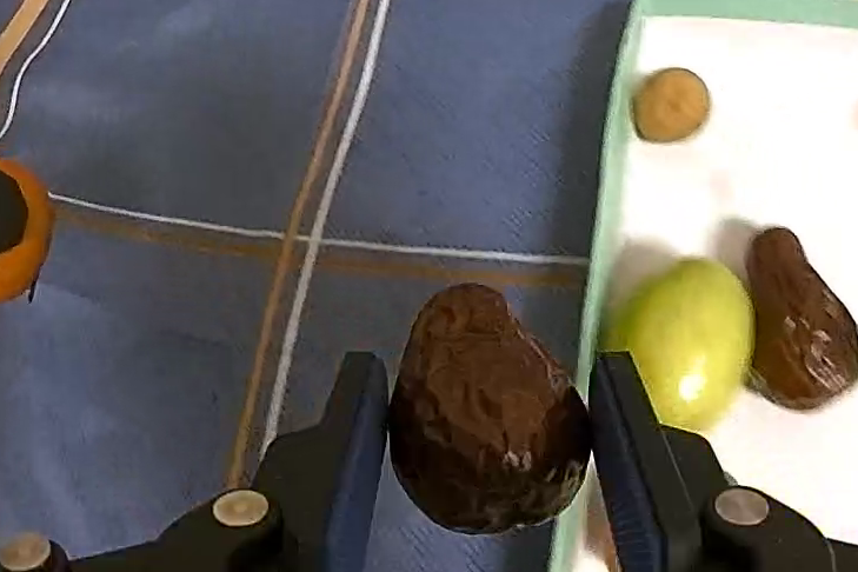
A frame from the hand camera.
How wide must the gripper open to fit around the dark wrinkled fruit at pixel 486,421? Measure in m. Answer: approx. 0.032 metres
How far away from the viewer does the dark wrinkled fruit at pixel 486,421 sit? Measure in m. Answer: approx. 0.106 metres
